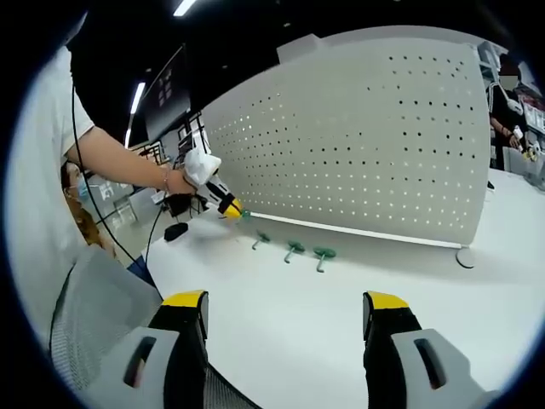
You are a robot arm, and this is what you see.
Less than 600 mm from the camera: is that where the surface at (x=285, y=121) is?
yes

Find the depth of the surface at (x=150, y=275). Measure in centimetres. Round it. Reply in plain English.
In this image, the depth of the surface at (x=150, y=275) is roughly 37 cm.

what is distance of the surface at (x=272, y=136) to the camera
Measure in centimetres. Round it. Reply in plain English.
From the viewpoint of this photo, the surface at (x=272, y=136) is 38 cm away.

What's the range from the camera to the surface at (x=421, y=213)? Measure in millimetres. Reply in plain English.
In this image, the depth of the surface at (x=421, y=213) is roughly 255 mm.

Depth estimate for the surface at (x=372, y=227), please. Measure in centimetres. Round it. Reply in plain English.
The distance between the lens and the surface at (x=372, y=227) is 33 cm.

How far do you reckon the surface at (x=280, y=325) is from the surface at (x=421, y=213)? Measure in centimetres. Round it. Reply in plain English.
The distance of the surface at (x=280, y=325) from the surface at (x=421, y=213) is about 30 cm.

